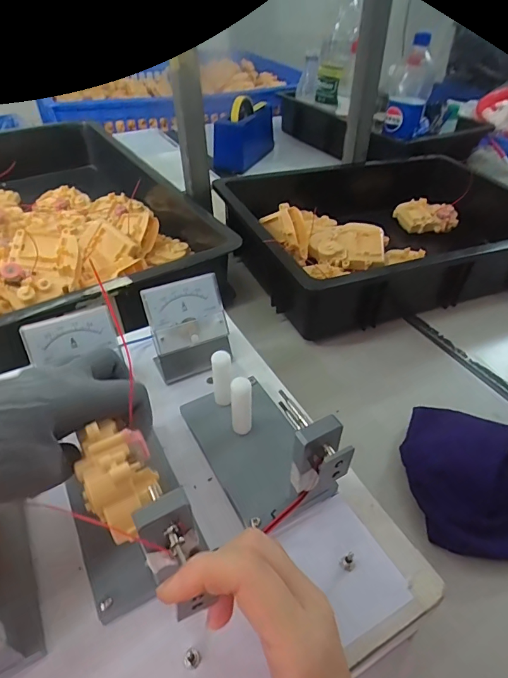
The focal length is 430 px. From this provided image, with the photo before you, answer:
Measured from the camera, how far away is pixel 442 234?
721 mm

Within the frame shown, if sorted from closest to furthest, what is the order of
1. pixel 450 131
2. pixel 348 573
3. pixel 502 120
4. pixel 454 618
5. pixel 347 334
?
pixel 348 573, pixel 454 618, pixel 347 334, pixel 450 131, pixel 502 120

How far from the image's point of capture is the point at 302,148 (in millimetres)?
1078

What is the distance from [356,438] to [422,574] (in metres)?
0.163

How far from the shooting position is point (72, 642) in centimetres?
23.5

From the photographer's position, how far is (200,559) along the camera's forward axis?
7.13 inches

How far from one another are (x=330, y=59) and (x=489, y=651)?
1.060 m

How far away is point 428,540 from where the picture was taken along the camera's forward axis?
1.131 feet

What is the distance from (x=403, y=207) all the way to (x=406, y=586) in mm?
616

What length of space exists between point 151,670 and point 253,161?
913mm

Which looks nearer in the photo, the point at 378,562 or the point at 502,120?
the point at 378,562

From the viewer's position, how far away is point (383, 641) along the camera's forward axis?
241 mm

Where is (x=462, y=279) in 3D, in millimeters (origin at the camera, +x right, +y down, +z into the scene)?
(256, -73, 524)

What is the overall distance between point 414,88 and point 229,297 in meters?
0.628

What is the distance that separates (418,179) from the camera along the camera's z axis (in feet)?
2.510

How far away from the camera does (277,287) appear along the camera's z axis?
52.6 cm

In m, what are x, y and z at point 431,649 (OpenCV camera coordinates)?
(0.129, 0.226, 0.311)

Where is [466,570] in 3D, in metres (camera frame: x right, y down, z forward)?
(0.162, 0.176, 0.326)

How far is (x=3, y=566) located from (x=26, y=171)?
860 mm

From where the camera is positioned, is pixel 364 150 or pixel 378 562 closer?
pixel 378 562

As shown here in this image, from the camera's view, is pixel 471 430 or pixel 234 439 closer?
pixel 234 439

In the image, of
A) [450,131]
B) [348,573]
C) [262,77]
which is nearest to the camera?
[348,573]

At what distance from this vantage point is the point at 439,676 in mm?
303
